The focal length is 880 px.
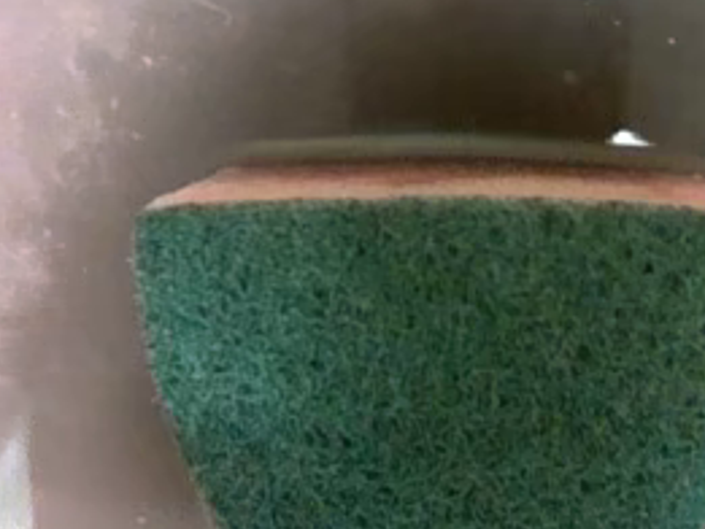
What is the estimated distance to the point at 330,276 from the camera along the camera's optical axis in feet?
0.24

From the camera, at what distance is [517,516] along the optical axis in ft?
0.25

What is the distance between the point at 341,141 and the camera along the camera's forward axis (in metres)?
0.10

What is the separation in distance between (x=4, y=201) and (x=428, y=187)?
0.177 feet

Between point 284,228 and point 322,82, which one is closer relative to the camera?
point 284,228

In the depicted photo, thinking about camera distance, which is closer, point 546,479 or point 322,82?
point 546,479

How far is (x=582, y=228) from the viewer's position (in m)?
0.07

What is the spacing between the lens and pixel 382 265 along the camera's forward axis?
73mm

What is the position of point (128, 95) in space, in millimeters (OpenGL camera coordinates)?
(-24, 18, -101)

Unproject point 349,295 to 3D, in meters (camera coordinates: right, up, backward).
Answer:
(0.000, -0.003, -0.074)

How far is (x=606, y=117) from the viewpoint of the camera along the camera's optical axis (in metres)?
0.09

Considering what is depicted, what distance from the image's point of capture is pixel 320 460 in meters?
0.08

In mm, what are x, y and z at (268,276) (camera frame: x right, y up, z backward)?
(-7, -1, -76)

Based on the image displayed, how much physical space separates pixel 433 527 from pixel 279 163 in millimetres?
44

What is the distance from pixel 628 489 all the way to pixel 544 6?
0.05 meters

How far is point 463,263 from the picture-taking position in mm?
72

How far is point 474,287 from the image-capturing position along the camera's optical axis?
0.237 feet

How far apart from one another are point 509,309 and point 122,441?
0.190 feet

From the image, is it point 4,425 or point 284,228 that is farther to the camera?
point 4,425
